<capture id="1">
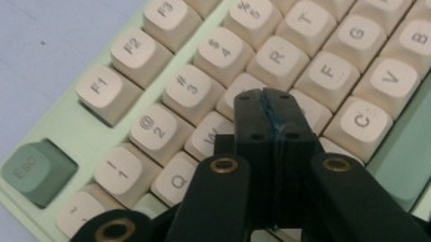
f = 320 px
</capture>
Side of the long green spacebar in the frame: right.
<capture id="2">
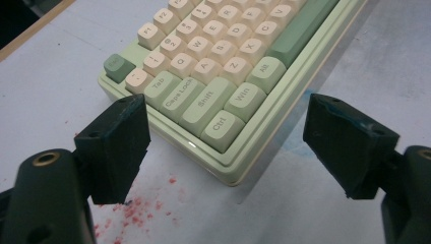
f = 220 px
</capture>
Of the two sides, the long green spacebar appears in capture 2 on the right.
